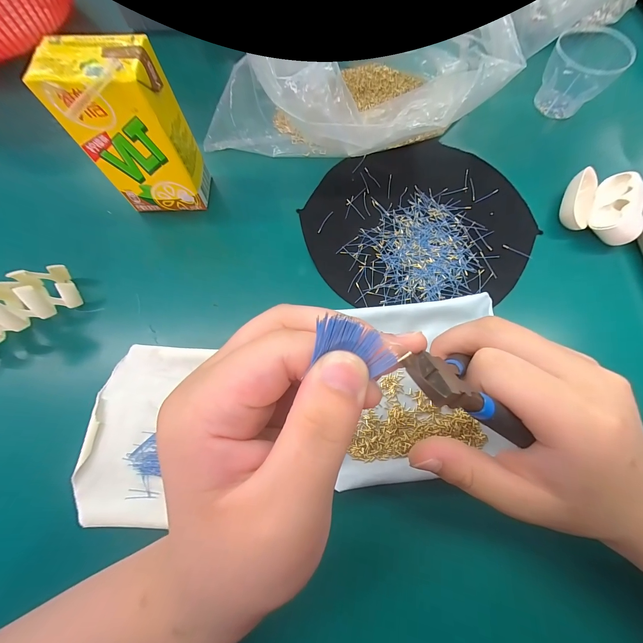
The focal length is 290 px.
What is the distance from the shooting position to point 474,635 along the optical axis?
0.174 m

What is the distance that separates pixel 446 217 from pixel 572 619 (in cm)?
28.5

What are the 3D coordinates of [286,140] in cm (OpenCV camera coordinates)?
(-3.4, -17.6, 28.3)

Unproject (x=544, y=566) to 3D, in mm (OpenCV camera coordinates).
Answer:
(141, 155, 185)

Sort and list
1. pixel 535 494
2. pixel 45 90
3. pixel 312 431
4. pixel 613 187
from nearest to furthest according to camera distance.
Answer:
pixel 312 431, pixel 535 494, pixel 45 90, pixel 613 187

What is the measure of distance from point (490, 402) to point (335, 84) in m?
0.228

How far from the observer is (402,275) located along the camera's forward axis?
0.788ft

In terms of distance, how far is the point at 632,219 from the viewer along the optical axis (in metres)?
0.231

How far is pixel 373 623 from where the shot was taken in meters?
0.176

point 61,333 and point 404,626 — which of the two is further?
point 61,333

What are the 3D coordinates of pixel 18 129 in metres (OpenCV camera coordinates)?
(-0.384, -0.243, 0.369)

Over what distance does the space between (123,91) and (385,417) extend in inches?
10.24

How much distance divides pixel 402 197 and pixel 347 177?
0.056m

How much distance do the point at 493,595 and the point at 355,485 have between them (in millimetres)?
108

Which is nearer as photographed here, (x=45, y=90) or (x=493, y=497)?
(x=493, y=497)

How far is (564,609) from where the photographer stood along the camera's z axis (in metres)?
0.175

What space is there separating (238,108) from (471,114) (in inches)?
11.06

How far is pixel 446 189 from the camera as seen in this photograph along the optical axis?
26.9 cm

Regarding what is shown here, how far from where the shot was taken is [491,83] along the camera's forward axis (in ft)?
0.714

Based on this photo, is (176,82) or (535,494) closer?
(535,494)

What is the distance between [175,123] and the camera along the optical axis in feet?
0.693

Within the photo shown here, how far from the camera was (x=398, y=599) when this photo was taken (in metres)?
0.183

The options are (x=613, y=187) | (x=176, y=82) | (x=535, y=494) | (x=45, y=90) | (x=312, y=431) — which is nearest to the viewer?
(x=312, y=431)
